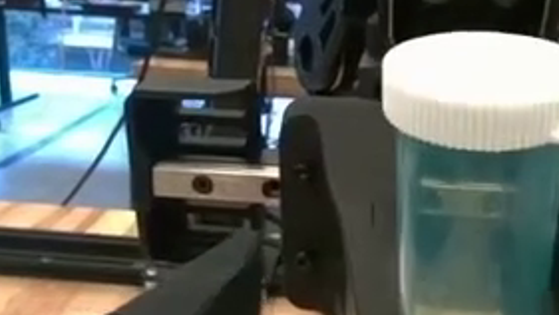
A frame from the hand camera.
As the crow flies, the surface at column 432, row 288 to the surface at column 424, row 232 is 0.9 centimetres.
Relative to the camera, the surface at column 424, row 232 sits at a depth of 8.6 centimetres.
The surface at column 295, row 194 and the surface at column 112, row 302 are 51.7 centimetres apart.
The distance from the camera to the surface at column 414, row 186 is 8.4 centimetres.
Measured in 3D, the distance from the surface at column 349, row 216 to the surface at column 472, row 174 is 6.1 centimetres.
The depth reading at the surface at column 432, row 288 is 9.0 centimetres.
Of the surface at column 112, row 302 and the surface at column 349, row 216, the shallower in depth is the surface at column 349, row 216.
